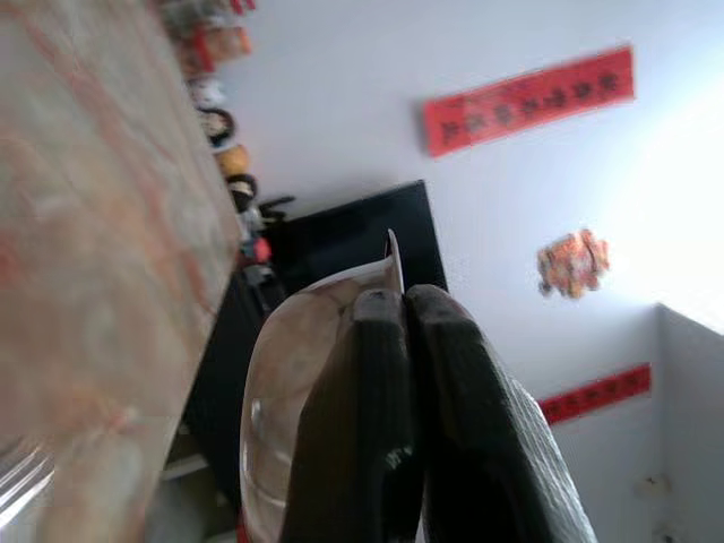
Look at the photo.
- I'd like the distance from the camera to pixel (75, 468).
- 22.2 cm
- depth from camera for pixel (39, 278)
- 24.9 cm
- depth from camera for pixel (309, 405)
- 6.7 cm
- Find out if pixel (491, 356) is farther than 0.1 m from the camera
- no
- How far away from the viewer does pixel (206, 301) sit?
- 53.9 cm
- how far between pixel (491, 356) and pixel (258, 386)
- 8.2 cm
